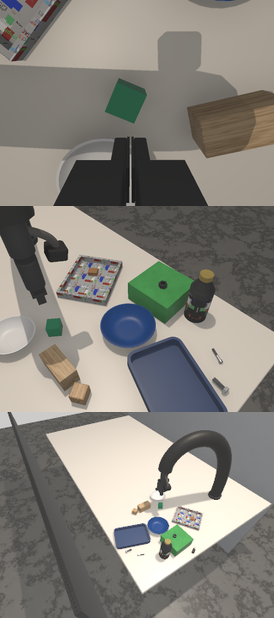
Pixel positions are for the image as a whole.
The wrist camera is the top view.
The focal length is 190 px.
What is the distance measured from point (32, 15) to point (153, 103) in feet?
0.503

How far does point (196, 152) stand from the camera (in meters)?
0.232

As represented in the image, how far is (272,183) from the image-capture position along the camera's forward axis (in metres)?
0.246

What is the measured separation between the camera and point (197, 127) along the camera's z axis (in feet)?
0.624

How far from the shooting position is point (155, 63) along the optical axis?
203 millimetres

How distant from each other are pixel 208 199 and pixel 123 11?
243mm

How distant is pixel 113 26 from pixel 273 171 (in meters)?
0.251

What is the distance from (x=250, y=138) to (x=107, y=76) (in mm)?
150

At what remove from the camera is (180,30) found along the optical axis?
195 millimetres

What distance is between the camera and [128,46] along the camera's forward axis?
198mm

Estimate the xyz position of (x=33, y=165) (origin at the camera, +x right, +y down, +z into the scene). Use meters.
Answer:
(-0.125, 0.076, 0.232)

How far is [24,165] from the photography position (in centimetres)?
23.1

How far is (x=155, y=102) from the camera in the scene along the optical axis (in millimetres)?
214

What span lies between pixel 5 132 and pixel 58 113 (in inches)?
2.70

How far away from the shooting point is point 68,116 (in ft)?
0.709

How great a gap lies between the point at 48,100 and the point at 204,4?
191mm

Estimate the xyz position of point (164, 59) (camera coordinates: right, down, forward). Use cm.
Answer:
(2.9, -4.6, 20.2)

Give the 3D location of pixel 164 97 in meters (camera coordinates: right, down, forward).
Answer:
(0.031, -0.006, 0.213)
